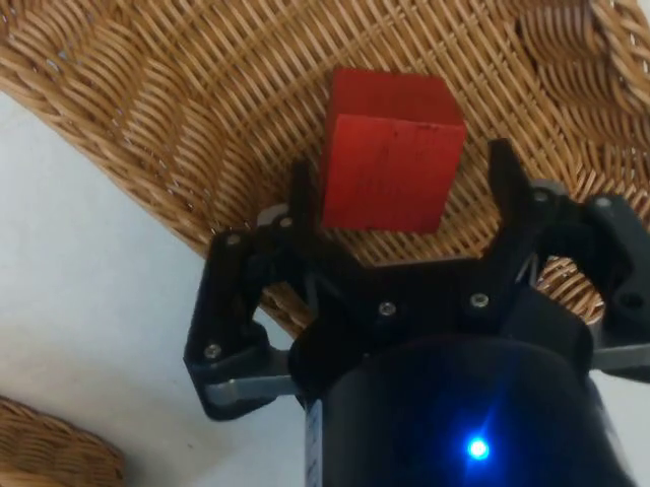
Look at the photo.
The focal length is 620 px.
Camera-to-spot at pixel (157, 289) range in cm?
35.2
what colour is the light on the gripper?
bright blue
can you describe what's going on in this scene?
a black two-fingered gripper is reaching over a woven wicker basket with a red block in it. the basket sits on a pale surface, and part of another wicker item shows in the bottom left corner.
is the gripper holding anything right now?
no, its fingers are open on either side of the block and it doesn't look gripped.
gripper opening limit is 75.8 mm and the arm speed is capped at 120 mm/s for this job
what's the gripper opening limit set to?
the gripper opening limit is 75.8 mm.
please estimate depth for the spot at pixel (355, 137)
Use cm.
22.7
